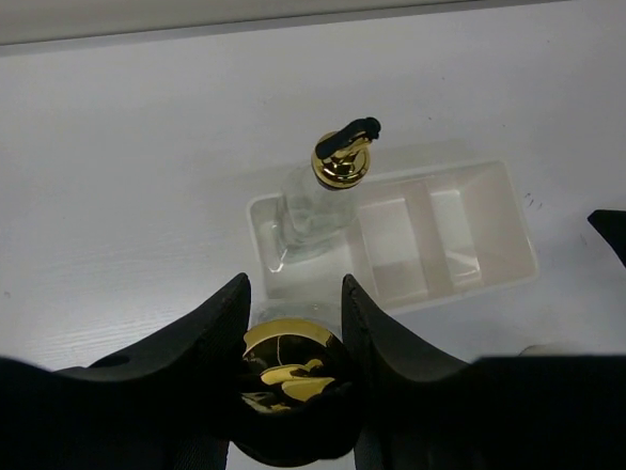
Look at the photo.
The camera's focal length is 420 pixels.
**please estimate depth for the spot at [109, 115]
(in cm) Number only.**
49.9

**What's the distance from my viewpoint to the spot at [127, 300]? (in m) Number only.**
0.464

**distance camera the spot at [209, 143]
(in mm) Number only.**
512

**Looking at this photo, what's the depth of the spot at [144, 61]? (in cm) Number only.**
51.9

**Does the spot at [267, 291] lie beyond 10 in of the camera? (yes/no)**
yes

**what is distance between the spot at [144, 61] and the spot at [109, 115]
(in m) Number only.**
0.084

